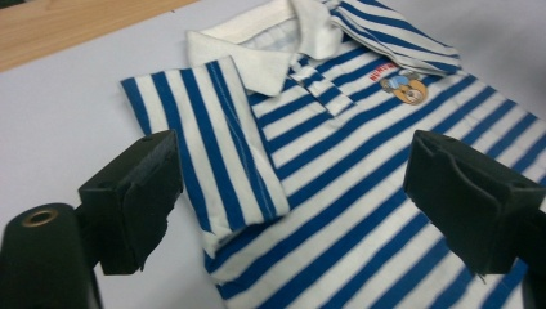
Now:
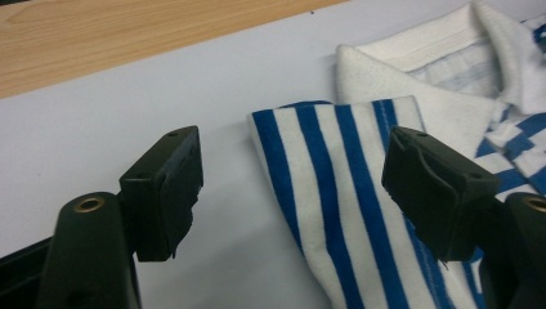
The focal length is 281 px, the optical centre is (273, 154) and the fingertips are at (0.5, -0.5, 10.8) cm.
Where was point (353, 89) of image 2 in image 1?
[196, 58]
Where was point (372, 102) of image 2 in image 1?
[205, 64]
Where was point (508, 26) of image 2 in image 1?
[307, 4]
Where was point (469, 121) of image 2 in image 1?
[276, 68]
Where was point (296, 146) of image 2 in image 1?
[152, 99]
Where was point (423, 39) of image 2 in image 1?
[250, 19]
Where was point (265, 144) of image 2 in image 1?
[132, 102]
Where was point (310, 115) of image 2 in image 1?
[161, 77]
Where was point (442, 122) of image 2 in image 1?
[260, 71]
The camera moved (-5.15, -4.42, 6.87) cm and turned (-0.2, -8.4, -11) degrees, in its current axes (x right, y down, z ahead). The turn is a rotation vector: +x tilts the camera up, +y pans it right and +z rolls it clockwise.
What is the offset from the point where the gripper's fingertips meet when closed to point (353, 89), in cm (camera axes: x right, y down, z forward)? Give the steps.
Match in image 1: (196, 58)
Lens distortion: small
Corrected for the turn = (196, 58) rotated by (0.2, 8.4, 11) degrees = (258, 50)
Parallax in x = 258 − 353 = -95 px
Pixels from centre = 258 − 273 = -15 px
Depth = (focal length × move right − pixels from centre × move ahead) ÷ parallax = (281 × (-5.15) − (-15) × 6.87) ÷ (-95) = (-1447.15 − (-103.05)) ÷ (-95) = -1344.1 ÷ (-95) = 14.1 cm
Right of the camera = (x − centre x) × depth ÷ focal length = (353 − 273) × 14.1 ÷ 281 = 4.0 cm
Down from the camera = (y − centre y) × depth ÷ focal length = (89 − 154) × 14.1 ÷ 281 = -3.3 cm
Offset = (right, down, depth) − fingertips = (4.0, -3.3, 14.1) − (0.5, -0.5, 10.8) = (3.5, -2.8, 3.3) cm
Is that point where the fingertips would close? no
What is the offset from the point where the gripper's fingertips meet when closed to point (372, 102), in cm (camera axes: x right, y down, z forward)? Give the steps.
Match in image 1: (205, 64)
Lens distortion: small
Corrected for the turn = (205, 64) rotated by (0.2, 8.4, 11) degrees = (265, 57)
Parallax in x = 265 − 372 = -107 px
Pixels from centre = 265 − 273 = -8 px
Depth = (focal length × move right − pixels from centre × move ahead) ÷ parallax = (281 × (-5.15) − (-8) × 6.87) ÷ (-107) = (-1447.15 − (-54.96)) ÷ (-107) = -1392.19 ÷ (-107) = 13.0 cm
Right of the camera = (x − centre x) × depth ÷ focal length = (372 − 273) × 13.0 ÷ 281 = 4.6 cm
Down from the camera = (y − centre y) × depth ÷ focal length = (102 − 154) × 13.0 ÷ 281 = -2.4 cm
Offset = (right, down, depth) − fingertips = (4.6, -2.4, 13.0) − (0.5, -0.5, 10.8) = (4.1, -1.9, 2.2) cm
Is that point where the fingertips would close? no
